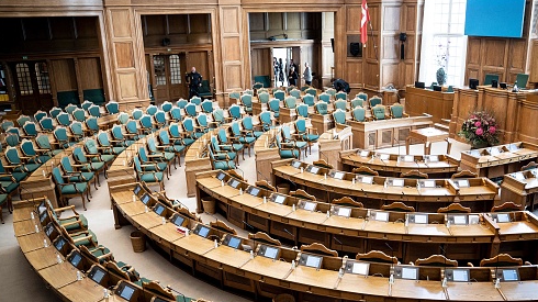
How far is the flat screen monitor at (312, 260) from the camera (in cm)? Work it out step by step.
Edges: (299, 258), (321, 263)
Real size ≈ 30.4 cm
Size in pixels = √((321 - 299)² + (263 - 258)²) = 23 px
Focal length ≈ 470 px
Depth = focal length · real size / size in pixels = 470 · 30.4 / 23 = 621.2 cm
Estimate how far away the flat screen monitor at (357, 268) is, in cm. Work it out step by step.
Edges: (346, 266), (369, 269)
Real size ≈ 30.0 cm
Size in pixels = √((369 - 346)² + (269 - 266)²) = 23 px
Depth = focal length · real size / size in pixels = 470 · 30.0 / 23 = 613.0 cm
